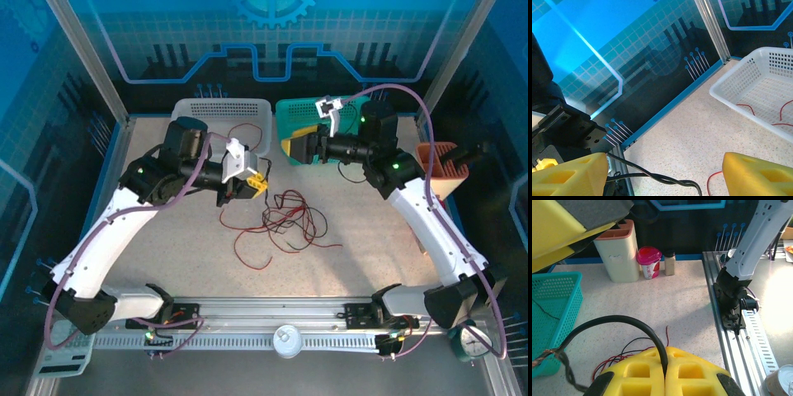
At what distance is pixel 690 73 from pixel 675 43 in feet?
0.575

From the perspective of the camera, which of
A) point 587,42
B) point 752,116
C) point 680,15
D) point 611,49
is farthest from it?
point 680,15

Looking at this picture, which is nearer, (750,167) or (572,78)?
(750,167)

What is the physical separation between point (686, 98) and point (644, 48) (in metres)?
0.306

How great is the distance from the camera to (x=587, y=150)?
19.7 centimetres

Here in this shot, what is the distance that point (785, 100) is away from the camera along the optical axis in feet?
1.635

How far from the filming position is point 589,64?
2.149 feet

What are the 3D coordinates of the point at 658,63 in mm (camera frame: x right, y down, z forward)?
(-19, -161, 761)

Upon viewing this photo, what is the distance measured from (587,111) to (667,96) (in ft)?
1.258

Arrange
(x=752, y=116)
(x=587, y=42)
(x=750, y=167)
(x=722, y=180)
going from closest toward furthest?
(x=750, y=167) → (x=752, y=116) → (x=722, y=180) → (x=587, y=42)

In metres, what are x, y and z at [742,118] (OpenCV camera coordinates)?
(0.269, 0.071, 0.543)

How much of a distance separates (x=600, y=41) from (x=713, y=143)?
566mm

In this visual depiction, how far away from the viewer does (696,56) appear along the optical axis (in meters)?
0.822

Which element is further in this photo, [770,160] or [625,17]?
[625,17]

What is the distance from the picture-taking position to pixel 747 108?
1.816 feet

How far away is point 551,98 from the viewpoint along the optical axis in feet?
0.719

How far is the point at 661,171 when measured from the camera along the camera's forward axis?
573mm

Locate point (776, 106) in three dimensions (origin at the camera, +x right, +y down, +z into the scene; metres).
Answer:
(0.354, 0.026, 0.500)

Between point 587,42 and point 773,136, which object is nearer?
point 773,136

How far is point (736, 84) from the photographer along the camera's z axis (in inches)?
23.52

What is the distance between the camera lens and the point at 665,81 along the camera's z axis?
80.9 centimetres

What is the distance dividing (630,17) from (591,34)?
165 mm

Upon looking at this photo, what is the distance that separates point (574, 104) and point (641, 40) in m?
0.394
